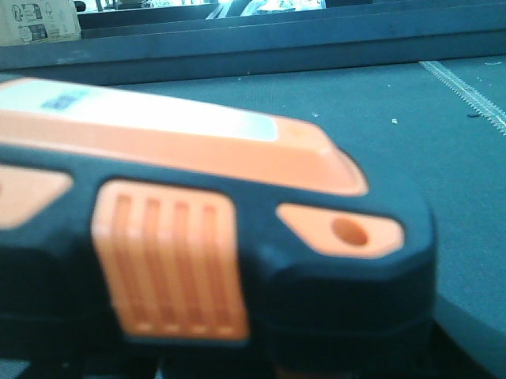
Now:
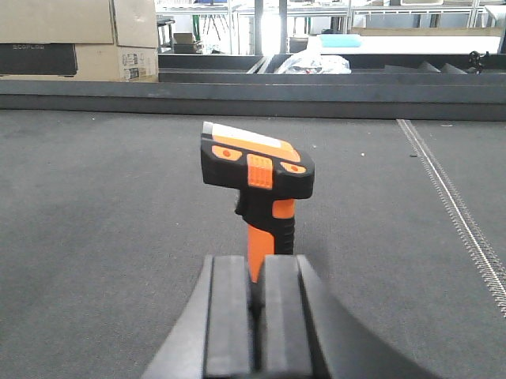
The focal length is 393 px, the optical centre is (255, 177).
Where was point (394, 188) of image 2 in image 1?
[473, 178]
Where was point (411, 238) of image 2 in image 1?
out of view
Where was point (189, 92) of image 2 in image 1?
[117, 51]
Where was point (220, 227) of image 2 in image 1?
hidden
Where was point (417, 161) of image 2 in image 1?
[485, 124]
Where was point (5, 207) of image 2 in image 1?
out of view
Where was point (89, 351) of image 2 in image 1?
out of view
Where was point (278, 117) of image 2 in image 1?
[252, 75]
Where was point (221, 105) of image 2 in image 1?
[168, 66]
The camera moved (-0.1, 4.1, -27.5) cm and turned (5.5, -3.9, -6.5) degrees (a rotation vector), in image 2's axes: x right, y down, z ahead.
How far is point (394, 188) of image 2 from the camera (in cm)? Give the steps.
Match in image 1: (473, 178)
Lens distortion: small
With the camera's turn undone = (473, 178) rotated by (-5.5, 3.9, 6.5) degrees = (508, 244)
Parallax in x = 508 - 394 = 114 px
Pixels from centre = 508 - 255 = 253 px
Depth = (focal length * move right - pixels from centre * move ahead) / parallax = (393 * (-0.1) - 253 * (-27.5)) / 114 = (-39.3 - (-6957.5)) / 114 = 6918.2 / 114 = 60.7 cm
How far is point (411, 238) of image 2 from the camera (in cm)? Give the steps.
Match in image 1: out of view, so can't triangulate
Estimated depth ~ 50.1 cm
